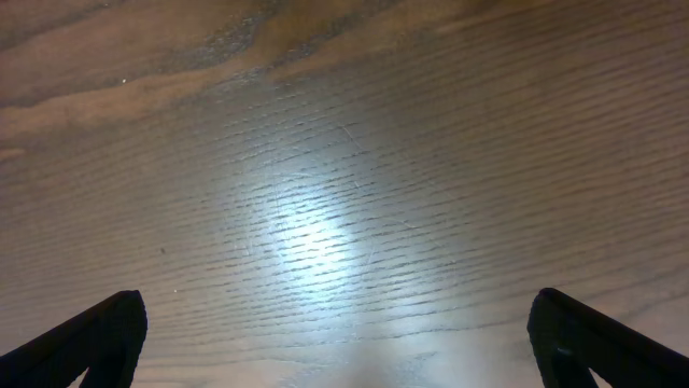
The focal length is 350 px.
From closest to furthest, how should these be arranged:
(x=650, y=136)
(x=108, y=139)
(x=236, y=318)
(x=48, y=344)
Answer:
(x=48, y=344) < (x=650, y=136) < (x=108, y=139) < (x=236, y=318)

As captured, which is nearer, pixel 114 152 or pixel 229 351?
pixel 114 152

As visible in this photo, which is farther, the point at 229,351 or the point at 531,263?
the point at 229,351

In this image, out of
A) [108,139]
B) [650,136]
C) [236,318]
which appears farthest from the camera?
[236,318]

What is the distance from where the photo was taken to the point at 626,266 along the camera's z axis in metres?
0.182

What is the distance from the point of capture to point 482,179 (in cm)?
16.9

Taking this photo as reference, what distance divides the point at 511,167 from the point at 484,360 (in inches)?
5.03

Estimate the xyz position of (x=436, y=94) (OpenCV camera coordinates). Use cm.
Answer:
(4.2, -4.4, 15.5)

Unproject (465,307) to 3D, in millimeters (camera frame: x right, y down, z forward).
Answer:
(72, 67, 201)

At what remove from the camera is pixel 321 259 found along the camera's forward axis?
0.196 metres

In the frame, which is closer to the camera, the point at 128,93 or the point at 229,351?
the point at 128,93

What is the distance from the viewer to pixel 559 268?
0.610ft

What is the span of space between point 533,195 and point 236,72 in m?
0.153

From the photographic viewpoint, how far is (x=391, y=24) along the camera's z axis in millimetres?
145

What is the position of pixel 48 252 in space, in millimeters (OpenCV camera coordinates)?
(-177, 37, 210)

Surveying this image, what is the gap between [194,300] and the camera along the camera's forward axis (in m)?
0.216

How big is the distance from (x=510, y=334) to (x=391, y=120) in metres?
0.149

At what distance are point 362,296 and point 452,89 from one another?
0.123 meters

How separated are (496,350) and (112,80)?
258mm

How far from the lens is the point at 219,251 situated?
7.84 inches

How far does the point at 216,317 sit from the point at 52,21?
0.176 meters

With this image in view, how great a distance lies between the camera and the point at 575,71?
14.7 centimetres

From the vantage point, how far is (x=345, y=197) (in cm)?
17.9
